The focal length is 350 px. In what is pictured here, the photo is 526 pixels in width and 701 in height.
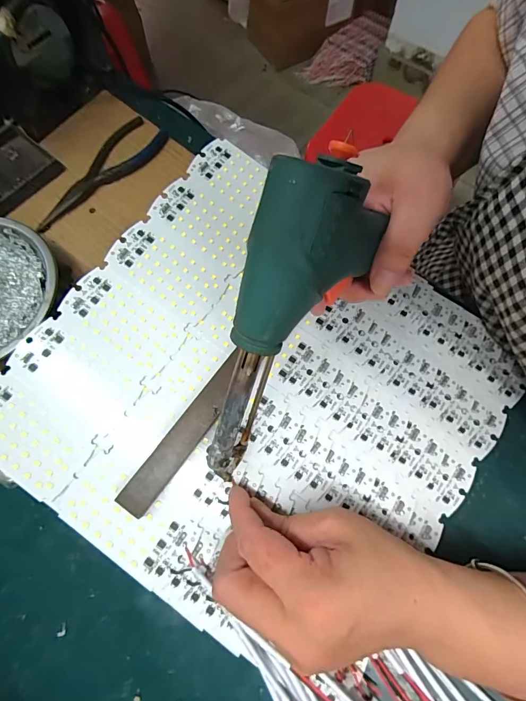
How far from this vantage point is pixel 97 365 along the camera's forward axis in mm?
252

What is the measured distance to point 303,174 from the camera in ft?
0.451

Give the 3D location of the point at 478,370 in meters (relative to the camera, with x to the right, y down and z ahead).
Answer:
(0.174, 0.016, 0.286)

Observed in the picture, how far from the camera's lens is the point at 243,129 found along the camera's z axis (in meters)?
0.565

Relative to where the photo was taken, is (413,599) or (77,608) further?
(77,608)

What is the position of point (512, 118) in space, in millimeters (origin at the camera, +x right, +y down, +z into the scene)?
(142, -132, 201)

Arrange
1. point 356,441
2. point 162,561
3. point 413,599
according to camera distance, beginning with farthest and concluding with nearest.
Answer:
point 356,441 > point 162,561 > point 413,599

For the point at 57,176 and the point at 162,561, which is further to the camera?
the point at 57,176

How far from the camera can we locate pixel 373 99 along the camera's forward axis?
74.6 centimetres

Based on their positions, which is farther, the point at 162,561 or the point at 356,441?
the point at 356,441

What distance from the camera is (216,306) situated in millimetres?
271

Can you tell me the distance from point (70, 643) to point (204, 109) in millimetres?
638

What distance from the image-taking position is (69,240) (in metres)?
0.328

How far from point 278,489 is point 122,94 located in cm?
41.9

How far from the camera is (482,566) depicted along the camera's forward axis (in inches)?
8.65

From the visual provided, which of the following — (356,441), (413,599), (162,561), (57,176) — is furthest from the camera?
(57,176)

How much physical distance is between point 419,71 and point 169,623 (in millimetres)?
1726

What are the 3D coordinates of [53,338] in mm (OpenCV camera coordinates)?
(-149, -9, 252)

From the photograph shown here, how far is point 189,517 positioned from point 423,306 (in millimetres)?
238

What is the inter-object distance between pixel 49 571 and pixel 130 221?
296 mm

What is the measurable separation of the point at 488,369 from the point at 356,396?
11.7 centimetres

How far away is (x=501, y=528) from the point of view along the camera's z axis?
0.258m

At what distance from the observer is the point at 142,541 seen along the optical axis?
227 millimetres
